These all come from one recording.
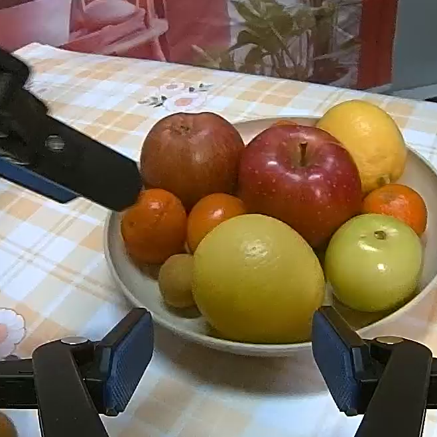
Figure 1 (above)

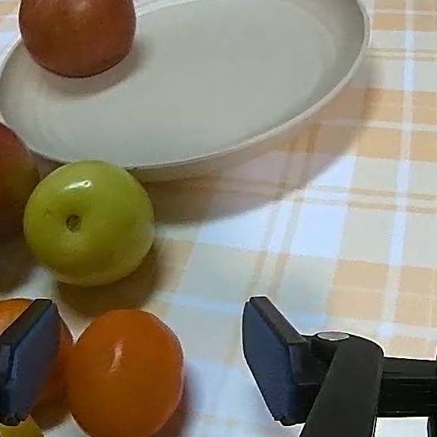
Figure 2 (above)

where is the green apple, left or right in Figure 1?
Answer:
right
